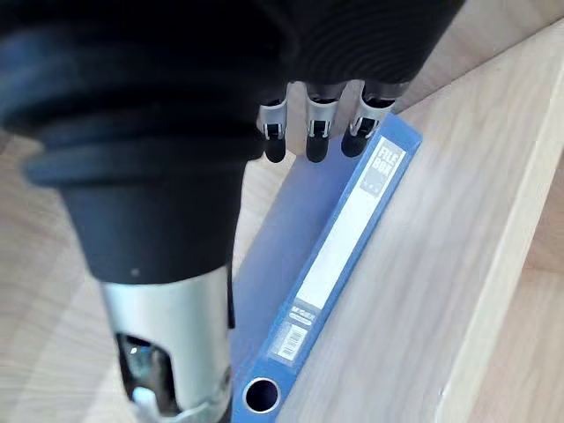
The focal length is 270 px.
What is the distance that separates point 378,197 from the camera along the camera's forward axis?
0.23 meters

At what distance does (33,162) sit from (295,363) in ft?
0.68

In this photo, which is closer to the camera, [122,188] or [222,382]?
[122,188]

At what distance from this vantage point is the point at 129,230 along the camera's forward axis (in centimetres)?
5.6

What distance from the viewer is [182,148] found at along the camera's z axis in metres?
0.05

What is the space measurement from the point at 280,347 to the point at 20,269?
342mm

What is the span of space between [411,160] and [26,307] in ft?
1.54

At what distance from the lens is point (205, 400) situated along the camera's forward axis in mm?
71

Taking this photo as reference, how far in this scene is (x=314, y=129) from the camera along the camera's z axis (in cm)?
16.7

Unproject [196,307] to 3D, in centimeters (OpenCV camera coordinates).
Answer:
(-1.9, 2.1, 6.5)

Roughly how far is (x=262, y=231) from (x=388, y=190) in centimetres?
22.2

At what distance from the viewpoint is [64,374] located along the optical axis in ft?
1.15

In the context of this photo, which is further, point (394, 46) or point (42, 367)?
point (42, 367)

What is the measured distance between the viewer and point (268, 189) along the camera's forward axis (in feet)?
1.46

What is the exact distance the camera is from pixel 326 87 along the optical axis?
0.400 feet

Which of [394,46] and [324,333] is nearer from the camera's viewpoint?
[394,46]

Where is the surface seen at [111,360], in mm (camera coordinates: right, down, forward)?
(-230, 194, 369)

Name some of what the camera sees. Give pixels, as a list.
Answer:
- blue folder (305, 251)
